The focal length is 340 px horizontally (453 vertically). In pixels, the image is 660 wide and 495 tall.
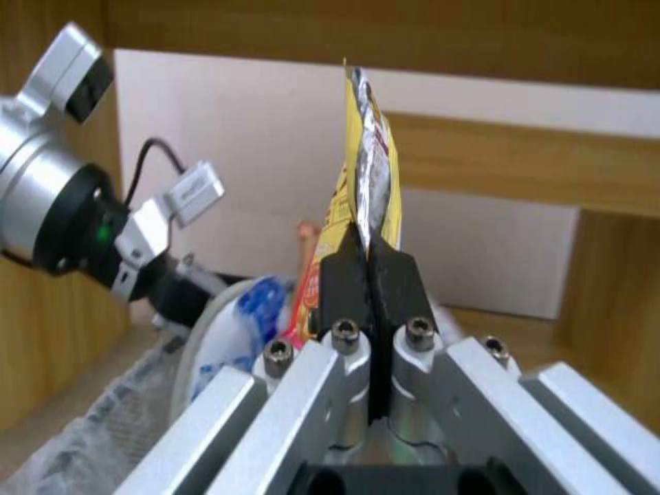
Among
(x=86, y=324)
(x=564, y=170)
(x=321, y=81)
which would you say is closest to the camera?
(x=564, y=170)

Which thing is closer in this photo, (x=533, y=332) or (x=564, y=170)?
(x=564, y=170)

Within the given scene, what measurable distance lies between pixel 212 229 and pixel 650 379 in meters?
1.205

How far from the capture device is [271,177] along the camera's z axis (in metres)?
1.110

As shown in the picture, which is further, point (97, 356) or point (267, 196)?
point (267, 196)

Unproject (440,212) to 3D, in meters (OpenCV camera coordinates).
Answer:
(0.344, -0.069, 1.041)

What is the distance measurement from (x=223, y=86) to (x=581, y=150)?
954mm

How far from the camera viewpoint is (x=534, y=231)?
1.013 m

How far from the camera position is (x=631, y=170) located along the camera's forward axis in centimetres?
50.8

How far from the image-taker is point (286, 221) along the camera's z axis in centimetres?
113.6

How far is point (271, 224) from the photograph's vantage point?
114.6 centimetres

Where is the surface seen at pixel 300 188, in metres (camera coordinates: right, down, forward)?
(-0.098, -0.131, 1.103)

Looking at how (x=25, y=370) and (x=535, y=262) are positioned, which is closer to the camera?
(x=25, y=370)

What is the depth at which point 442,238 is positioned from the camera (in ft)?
3.463

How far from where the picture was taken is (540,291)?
1.050 meters

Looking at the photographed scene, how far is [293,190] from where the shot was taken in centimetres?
110.8

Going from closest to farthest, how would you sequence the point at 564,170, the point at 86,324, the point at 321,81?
the point at 564,170 → the point at 86,324 → the point at 321,81

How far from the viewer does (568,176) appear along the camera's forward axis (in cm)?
51.9

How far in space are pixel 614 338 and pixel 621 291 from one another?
83mm

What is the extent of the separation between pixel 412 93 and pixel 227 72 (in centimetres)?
57.5

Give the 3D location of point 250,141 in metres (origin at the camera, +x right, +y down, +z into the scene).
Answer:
(-0.262, -0.245, 1.094)

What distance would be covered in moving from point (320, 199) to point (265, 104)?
0.935ft

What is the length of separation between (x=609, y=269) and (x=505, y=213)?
29.3 centimetres
